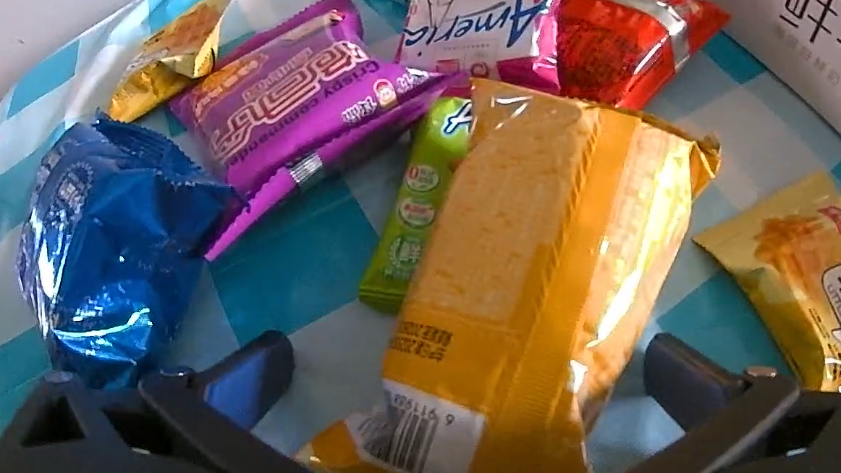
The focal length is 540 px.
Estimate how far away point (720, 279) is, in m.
0.162
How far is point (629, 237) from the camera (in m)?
0.114
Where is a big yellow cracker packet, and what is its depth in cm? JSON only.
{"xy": [548, 246], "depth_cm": 11.0}
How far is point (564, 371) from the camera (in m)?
0.099
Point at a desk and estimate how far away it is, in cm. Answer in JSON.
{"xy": [346, 224], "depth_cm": 17.5}
